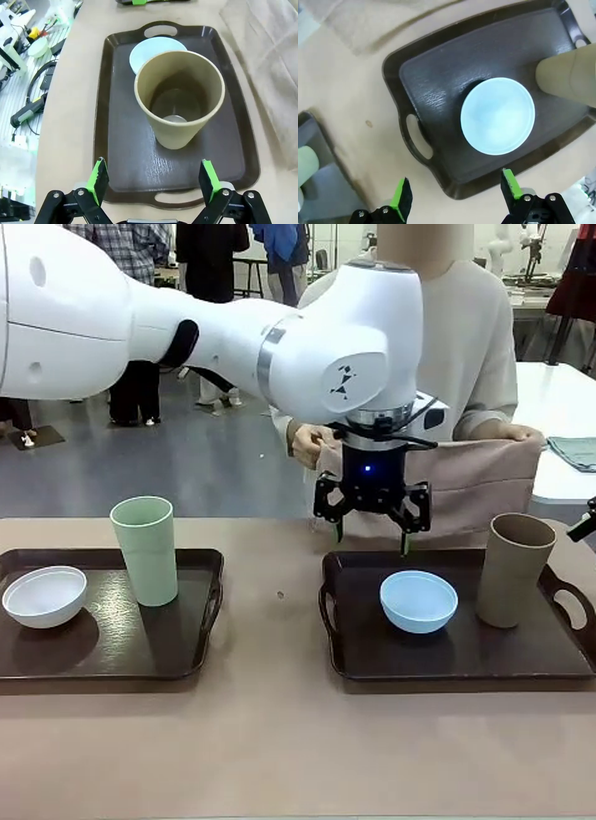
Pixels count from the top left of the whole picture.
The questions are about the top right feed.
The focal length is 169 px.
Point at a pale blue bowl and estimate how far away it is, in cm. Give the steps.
Position in the image: (497, 116)
Endpoints: (497, 77), (497, 155)
Size in pixels = 155 - 77 = 78 px
Actual size ~ 12.2 cm
Distance from the camera = focal length * actual size / size in pixels = 169 * 12.2 / 78 = 26.4 cm
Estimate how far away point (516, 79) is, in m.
0.287
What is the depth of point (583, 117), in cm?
31.5
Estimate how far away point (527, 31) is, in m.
0.273
